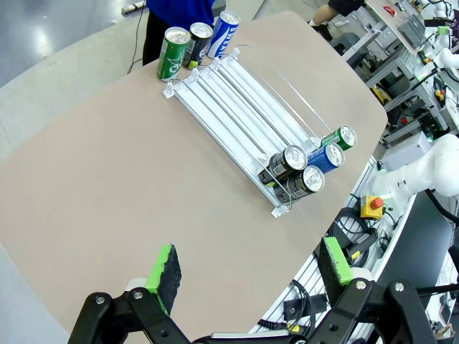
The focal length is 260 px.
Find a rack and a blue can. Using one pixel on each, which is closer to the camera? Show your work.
Rack: at (244, 115), depth ≈ 61.3 cm
Blue can: at (328, 158), depth ≈ 48.7 cm
Depths: 48.7 < 61.3
Closer: blue can
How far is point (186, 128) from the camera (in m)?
0.554
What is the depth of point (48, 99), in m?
1.284
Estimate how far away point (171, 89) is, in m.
0.547
